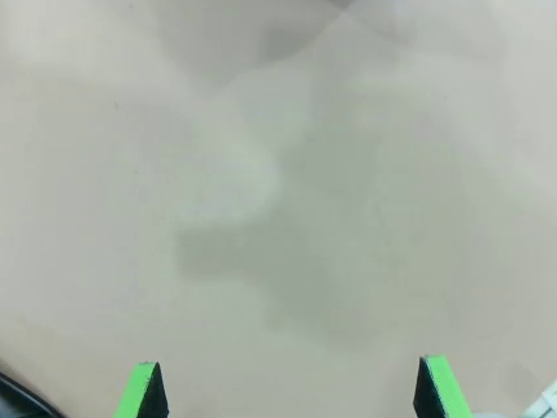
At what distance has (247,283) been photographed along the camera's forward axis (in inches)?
10.68

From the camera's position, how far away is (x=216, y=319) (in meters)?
0.274

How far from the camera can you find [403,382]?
281mm

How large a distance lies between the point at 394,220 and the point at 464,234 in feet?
0.150

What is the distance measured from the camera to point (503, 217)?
26.7 cm

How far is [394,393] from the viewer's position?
0.282 m

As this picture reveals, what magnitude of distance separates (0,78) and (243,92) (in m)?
0.156

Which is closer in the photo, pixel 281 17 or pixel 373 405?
pixel 281 17

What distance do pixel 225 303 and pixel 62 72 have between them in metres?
0.170

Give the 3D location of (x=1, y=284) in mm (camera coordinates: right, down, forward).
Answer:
(-183, 48, 271)

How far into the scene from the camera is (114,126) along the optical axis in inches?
10.18

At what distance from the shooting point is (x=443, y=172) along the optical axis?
26.3cm

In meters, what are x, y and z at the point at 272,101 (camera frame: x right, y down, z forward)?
(-0.004, -0.060, 0.257)

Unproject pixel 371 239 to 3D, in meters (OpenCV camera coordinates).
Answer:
(0.054, 0.017, 0.268)

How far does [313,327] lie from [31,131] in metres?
0.210

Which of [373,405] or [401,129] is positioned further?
[373,405]

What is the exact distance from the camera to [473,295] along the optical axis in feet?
0.897

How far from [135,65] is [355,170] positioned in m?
0.140

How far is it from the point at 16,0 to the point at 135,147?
130 mm

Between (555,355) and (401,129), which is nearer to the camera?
(401,129)

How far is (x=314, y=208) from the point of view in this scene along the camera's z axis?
0.872 feet
